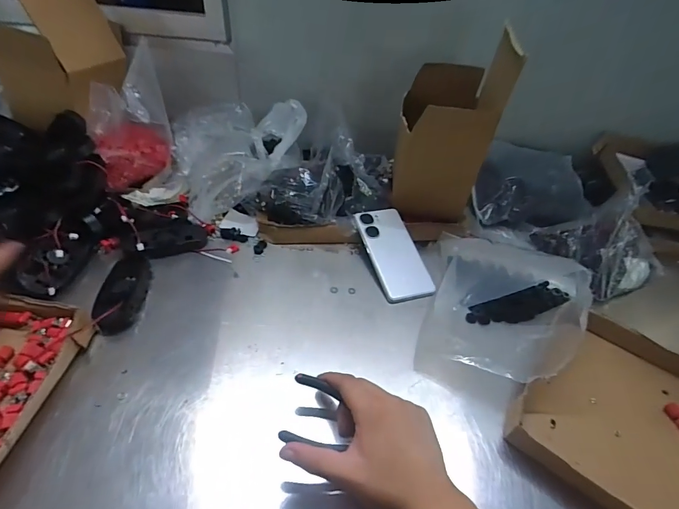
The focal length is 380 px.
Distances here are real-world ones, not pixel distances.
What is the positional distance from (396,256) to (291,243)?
16.8 centimetres

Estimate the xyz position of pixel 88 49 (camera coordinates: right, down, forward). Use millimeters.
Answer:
(-413, -338, 619)

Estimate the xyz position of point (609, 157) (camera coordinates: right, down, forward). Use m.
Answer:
(0.522, -0.188, 0.726)

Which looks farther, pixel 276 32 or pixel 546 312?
pixel 276 32

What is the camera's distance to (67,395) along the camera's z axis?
38.9 centimetres

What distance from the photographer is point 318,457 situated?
31.2cm

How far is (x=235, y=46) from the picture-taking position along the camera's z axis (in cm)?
70.6

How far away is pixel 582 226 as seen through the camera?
573 millimetres

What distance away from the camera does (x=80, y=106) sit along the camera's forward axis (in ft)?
1.97

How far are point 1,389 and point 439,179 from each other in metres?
0.61

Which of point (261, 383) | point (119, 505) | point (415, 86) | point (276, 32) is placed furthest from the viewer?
point (276, 32)

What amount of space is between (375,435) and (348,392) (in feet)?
0.16

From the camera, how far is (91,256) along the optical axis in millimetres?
540

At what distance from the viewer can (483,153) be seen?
0.56m

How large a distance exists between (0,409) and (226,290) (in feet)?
0.82

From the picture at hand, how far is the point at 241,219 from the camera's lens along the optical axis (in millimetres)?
627

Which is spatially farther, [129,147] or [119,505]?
[129,147]

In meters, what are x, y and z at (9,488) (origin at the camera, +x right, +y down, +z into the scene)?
(-0.285, 0.203, 0.325)

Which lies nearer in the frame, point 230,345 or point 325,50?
point 230,345

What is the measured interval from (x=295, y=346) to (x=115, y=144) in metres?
0.48

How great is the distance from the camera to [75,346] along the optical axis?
41.2 centimetres

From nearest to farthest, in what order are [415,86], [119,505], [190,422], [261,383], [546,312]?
[119,505]
[190,422]
[261,383]
[546,312]
[415,86]
